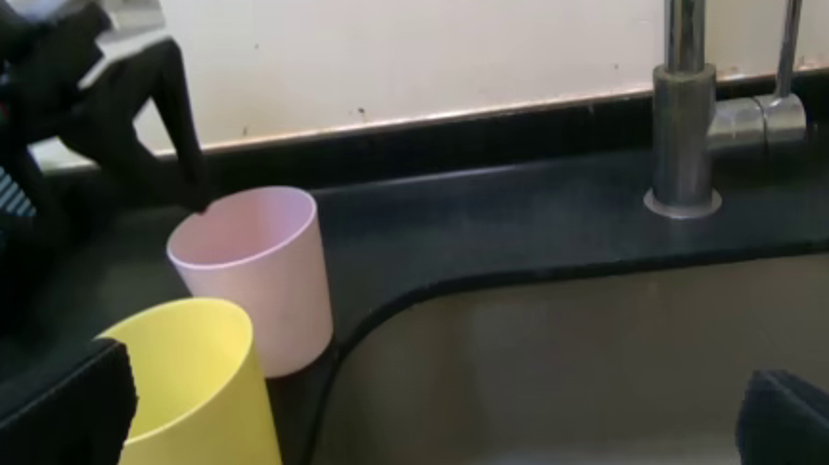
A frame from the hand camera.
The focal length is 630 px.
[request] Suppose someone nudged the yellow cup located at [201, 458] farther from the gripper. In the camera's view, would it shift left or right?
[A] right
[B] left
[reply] B
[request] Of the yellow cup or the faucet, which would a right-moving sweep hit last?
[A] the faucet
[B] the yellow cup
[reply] A
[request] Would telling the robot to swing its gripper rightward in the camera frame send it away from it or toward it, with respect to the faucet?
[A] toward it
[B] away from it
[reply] A
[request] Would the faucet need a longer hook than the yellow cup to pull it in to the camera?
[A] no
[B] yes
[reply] B
